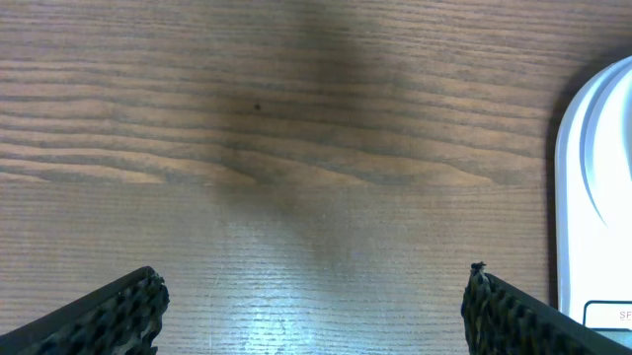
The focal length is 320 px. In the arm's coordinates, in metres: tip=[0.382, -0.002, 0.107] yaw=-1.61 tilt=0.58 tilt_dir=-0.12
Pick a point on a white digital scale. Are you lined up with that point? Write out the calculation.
White digital scale: at (593, 152)
Where the gripper would land: (306, 250)
Offset right in the image ≈ 0.173 m
Offset up in the image ≈ 0.063 m
Image right, in the arm's axes = (cos(yaw), sin(yaw)) = (cos(-1.61), sin(-1.61)) = (-0.039, -0.999)
Image up, in the arm's axes = (-sin(yaw), cos(yaw)) = (0.999, -0.039)
Move = offset right × image right + offset up × image up = 0.173 × (-0.039, -0.999) + 0.063 × (0.999, -0.039) = (0.056, -0.175) m
Goal = tip + move = (0.382, -0.002) + (0.056, -0.175) = (0.438, -0.177) m
Length of the move = √(0.056² + (-0.175)²) = 0.184 m
Lined up (within 0.02 m)? 0.184 ≥ 0.02, so no
